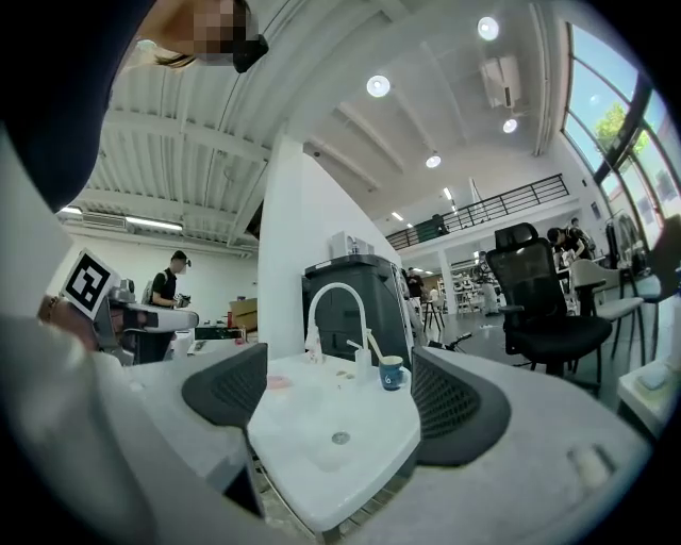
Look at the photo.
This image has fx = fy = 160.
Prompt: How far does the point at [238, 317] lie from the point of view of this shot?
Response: About 1.81 meters

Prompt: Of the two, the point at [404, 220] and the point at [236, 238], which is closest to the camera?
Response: The point at [236, 238]

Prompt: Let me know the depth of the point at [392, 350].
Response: About 0.83 meters

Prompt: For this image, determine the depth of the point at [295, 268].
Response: About 1.07 meters

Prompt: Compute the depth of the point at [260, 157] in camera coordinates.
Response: About 1.49 meters

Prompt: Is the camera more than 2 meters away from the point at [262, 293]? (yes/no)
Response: No

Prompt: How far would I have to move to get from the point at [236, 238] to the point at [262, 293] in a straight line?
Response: About 3.15 meters

